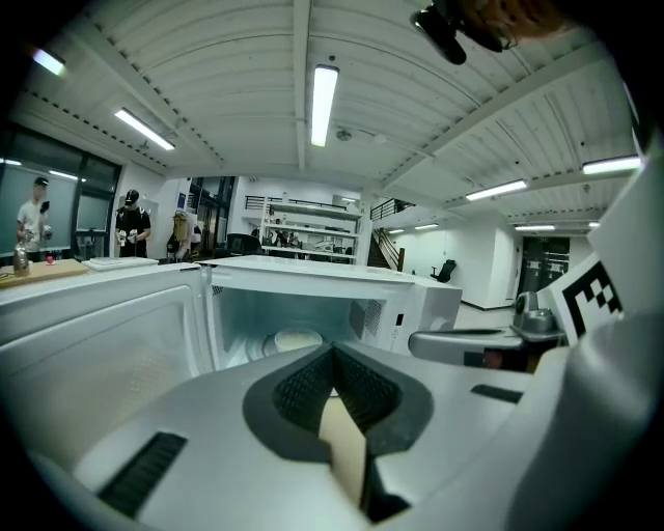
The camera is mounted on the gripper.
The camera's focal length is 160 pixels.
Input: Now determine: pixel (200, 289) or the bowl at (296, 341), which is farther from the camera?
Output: The bowl at (296, 341)
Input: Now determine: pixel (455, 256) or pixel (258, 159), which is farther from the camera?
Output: Pixel (455, 256)
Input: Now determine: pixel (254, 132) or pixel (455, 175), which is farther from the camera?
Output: Pixel (455, 175)
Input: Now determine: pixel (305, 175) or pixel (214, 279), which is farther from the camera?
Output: Pixel (305, 175)
